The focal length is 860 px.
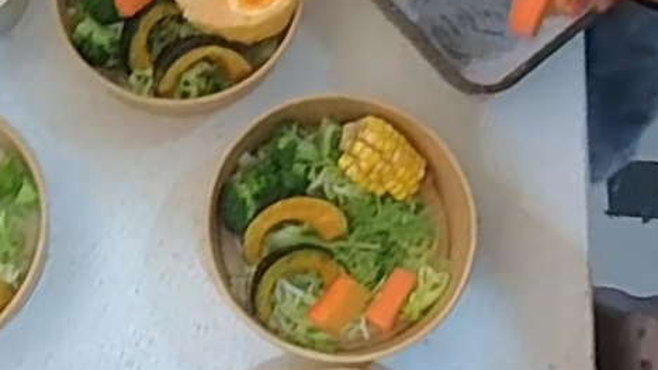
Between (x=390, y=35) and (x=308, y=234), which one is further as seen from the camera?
(x=390, y=35)

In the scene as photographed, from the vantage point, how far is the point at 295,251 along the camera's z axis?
0.569 meters

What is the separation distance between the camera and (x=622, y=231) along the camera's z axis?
1.594 m

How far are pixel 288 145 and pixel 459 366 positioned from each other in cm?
18.4

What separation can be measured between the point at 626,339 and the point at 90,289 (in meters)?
0.389

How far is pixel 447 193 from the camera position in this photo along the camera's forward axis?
609 millimetres

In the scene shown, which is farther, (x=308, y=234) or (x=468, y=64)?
(x=468, y=64)

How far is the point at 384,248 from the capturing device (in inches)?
22.96

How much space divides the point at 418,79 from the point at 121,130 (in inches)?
8.86

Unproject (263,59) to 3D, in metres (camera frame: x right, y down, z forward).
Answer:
(-0.047, -0.089, 0.612)

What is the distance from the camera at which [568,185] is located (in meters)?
0.645

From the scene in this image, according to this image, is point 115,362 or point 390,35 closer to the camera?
point 115,362

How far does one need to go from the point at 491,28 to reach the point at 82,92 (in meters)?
0.312

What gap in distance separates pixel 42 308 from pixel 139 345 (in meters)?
0.070

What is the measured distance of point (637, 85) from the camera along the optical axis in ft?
4.110

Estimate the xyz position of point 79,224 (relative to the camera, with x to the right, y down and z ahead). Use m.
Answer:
(-0.176, 0.028, 0.596)

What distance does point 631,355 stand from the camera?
0.654 metres

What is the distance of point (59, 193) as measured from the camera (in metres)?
0.600

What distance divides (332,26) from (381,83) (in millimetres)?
58

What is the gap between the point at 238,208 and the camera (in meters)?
0.569

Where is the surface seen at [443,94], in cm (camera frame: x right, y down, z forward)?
(8.5, -6.7, 65.4)
